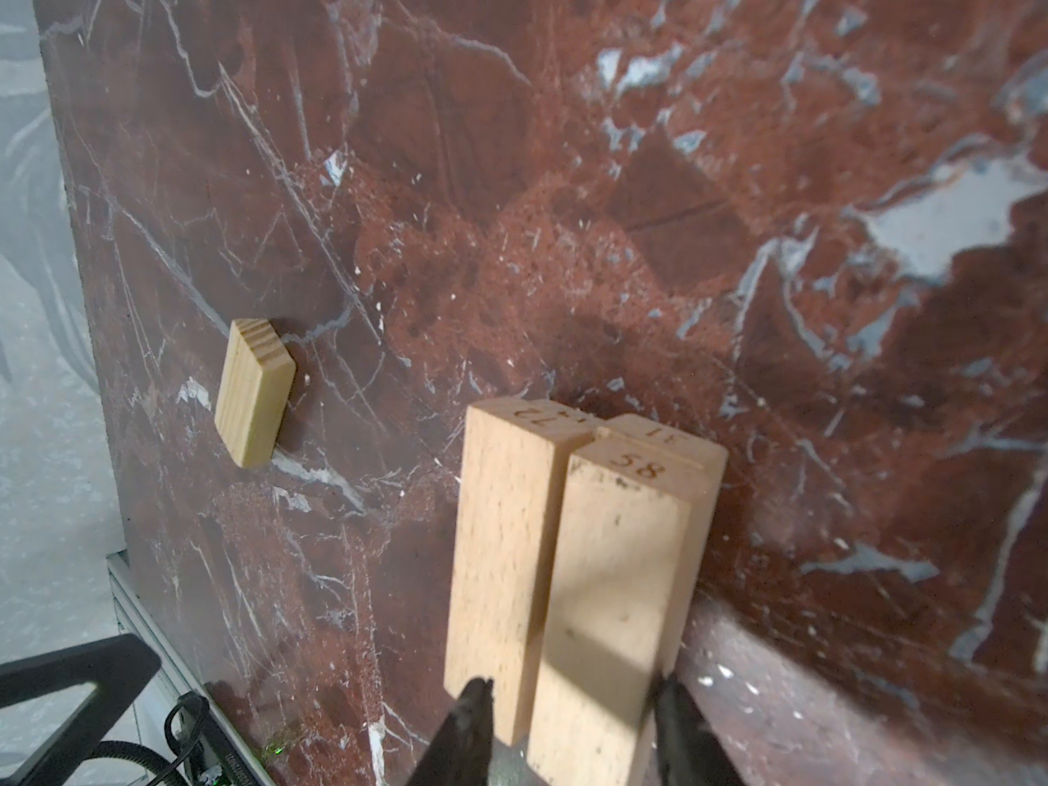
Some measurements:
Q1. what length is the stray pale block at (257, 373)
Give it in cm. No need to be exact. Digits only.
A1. 6

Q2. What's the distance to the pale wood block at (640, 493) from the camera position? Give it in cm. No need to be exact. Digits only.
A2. 8

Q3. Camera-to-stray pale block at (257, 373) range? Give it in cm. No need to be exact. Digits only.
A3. 20

